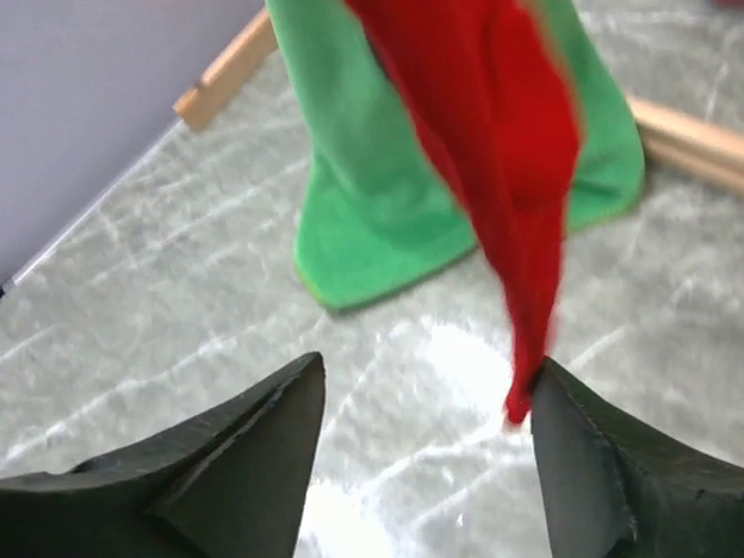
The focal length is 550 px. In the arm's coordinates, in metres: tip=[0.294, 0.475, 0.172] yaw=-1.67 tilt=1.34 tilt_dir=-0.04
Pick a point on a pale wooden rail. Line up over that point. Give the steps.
Pale wooden rail: pixel (741, 170)
Where the gripper would land: (513, 465)
Gap right in the image ~ 0.134 m
Gap up in the image ~ 0.142 m
Image right, in the arm's axes = (cos(yaw), sin(yaw)) = (cos(-1.67), sin(-1.67)) = (-0.099, -0.995)
Image up, in the arm's axes = (-sin(yaw), cos(yaw)) = (0.995, -0.099)
Move = gap right * image right + gap up * image up = 0.134 * (-0.099, -0.995) + 0.142 * (0.995, -0.099) = (0.128, -0.147) m
New position = tip + move = (0.294, 0.475) + (0.128, -0.147) = (0.422, 0.328) m
Distance to move = sqrt(0.128**2 + (-0.147)**2) = 0.195 m
Lined up before moving (within 0.02 m)? 0.195 >= 0.02, so no
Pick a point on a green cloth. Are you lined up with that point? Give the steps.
Green cloth: pixel (364, 205)
Where the gripper would land: (513, 465)
Gap right in the image ~ -0.081 m
Gap up in the image ~ 0.155 m
Image right, in the arm's axes = (cos(yaw), sin(yaw)) = (cos(-1.67), sin(-1.67)) = (-0.099, -0.995)
Image up, in the arm's axes = (-sin(yaw), cos(yaw)) = (0.995, -0.099)
Move = gap right * image right + gap up * image up = -0.081 * (-0.099, -0.995) + 0.155 * (0.995, -0.099) = (0.162, 0.065) m
New position = tip + move = (0.294, 0.475) + (0.162, 0.065) = (0.456, 0.540) m
Distance to move = sqrt(0.162**2 + 0.065**2) = 0.175 m
Lined up (within 0.02 m)? 0.175 >= 0.02, so no
